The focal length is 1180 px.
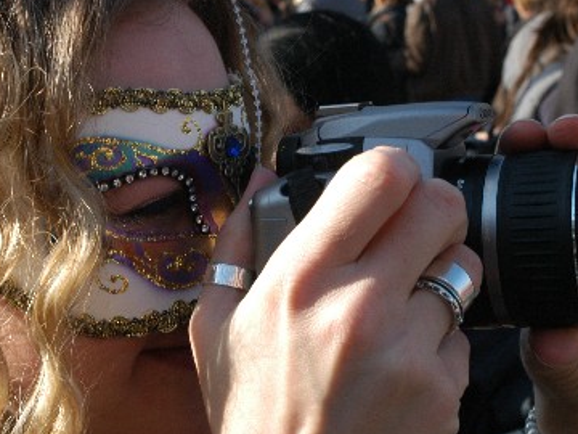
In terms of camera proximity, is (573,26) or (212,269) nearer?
(212,269)

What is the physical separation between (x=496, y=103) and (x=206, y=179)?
3.54 meters

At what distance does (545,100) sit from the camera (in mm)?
3362

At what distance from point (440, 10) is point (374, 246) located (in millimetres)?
4616

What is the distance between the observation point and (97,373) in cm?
122

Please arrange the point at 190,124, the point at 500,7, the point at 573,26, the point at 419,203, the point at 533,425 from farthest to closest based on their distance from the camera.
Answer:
the point at 500,7 > the point at 573,26 > the point at 533,425 > the point at 190,124 > the point at 419,203

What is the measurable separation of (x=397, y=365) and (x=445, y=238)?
130 millimetres

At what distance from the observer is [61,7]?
3.90ft

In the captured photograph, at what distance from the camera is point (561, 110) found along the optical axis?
306cm

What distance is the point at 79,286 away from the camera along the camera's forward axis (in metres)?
1.13

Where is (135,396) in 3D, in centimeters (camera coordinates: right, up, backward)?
(-16, -19, -125)

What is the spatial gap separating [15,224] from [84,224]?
0.07 meters

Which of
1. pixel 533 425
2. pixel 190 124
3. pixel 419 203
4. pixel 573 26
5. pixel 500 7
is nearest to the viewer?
pixel 419 203

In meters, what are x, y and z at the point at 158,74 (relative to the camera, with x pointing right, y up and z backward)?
(-0.14, 0.15, -1.24)

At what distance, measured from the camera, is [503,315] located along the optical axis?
120cm

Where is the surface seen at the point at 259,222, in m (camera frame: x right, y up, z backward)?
(-0.03, -0.01, -1.11)

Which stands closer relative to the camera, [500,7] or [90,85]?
[90,85]

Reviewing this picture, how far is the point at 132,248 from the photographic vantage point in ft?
3.96

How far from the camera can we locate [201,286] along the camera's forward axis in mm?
1243

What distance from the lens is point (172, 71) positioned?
4.12ft

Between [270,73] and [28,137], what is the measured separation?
40 centimetres

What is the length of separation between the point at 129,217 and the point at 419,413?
1.28 ft

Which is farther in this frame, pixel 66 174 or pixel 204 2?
pixel 204 2
